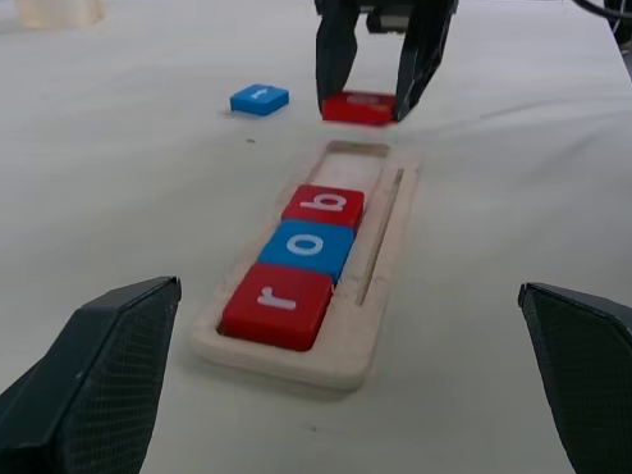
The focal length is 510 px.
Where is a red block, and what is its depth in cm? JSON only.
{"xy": [278, 308], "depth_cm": 17.6}
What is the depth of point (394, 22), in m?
0.257
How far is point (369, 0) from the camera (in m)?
0.253
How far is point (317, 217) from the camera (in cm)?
22.4
